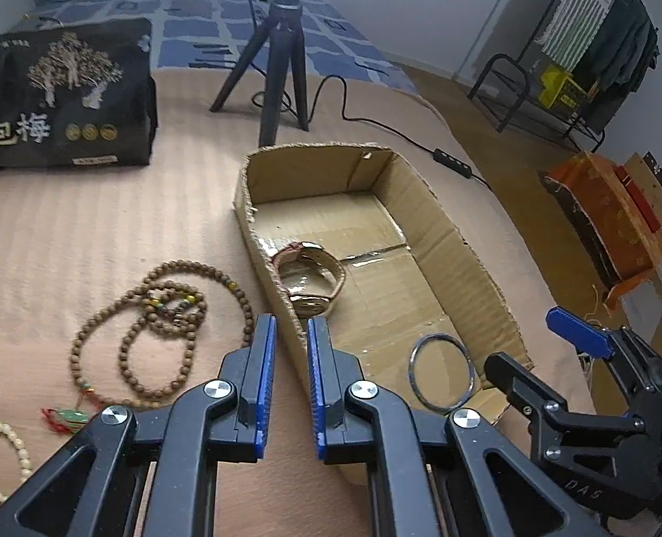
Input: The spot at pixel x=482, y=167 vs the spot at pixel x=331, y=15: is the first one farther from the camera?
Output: Yes
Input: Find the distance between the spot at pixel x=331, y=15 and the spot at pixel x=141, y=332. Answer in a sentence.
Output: The distance separating the spot at pixel x=331, y=15 and the spot at pixel x=141, y=332 is roughly 107.6 cm.
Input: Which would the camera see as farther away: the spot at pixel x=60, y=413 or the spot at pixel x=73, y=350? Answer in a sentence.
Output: As for the spot at pixel x=60, y=413 and the spot at pixel x=73, y=350, the farther away is the spot at pixel x=73, y=350.
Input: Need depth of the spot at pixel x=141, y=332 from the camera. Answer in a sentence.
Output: From where the picture was taken, the spot at pixel x=141, y=332 is about 20.8 cm away.
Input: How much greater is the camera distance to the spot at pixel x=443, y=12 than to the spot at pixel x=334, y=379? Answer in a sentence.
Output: The depth of the spot at pixel x=443, y=12 exceeds that of the spot at pixel x=334, y=379 by 130.6 cm.
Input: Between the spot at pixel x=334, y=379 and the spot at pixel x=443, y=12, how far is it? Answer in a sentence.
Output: The direct distance between the spot at pixel x=443, y=12 and the spot at pixel x=334, y=379 works out to 205.8 cm.
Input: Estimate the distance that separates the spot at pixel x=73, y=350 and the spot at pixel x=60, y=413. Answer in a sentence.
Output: Measured in 3D, the distance from the spot at pixel x=73, y=350 to the spot at pixel x=60, y=413 is 4.7 cm.
